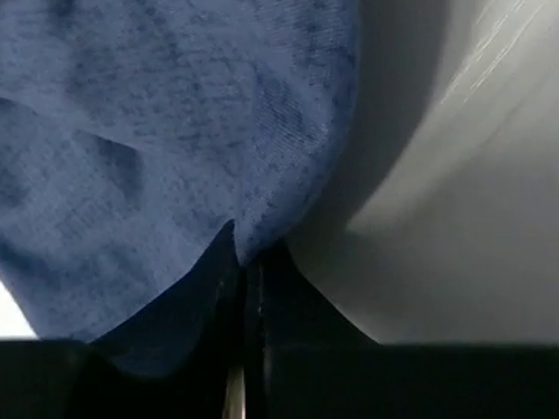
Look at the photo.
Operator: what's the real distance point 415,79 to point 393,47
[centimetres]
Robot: roughly 0.8 cm
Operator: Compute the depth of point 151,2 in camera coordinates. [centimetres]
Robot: roughly 12.7 cm
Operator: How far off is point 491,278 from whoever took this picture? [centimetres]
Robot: roughly 10.9 cm
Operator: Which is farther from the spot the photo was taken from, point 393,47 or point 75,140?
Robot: point 75,140
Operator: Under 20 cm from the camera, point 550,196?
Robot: yes
